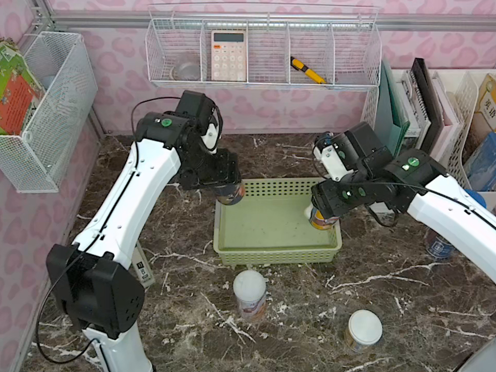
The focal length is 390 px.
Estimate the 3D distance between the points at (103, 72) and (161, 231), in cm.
49.1
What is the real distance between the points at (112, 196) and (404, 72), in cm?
78.9
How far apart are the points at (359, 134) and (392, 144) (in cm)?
29.8
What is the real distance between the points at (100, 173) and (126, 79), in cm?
28.5
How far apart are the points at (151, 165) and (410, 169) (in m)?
0.359
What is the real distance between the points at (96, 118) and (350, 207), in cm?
87.7
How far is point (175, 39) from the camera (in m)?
0.987
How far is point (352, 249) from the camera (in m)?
0.970
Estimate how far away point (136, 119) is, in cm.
125.0
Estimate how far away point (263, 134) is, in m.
1.222
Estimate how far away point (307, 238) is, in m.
0.992
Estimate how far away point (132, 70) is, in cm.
109.8
